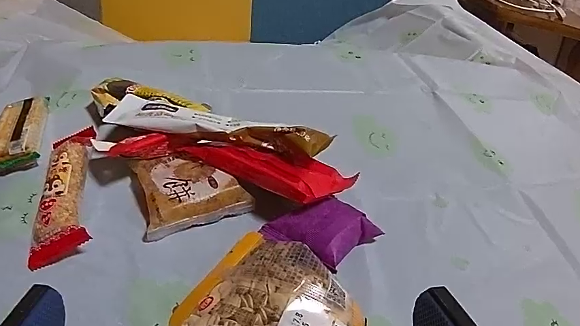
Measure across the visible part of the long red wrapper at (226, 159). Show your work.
Physical size: about 15.2 cm
Edges: (136, 136), (344, 189)
Apparent size = sqrt((344 - 136)^2 + (189 - 136)^2) = 215 px
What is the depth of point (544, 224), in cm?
28.7
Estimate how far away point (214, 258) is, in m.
0.257
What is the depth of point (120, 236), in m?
0.266
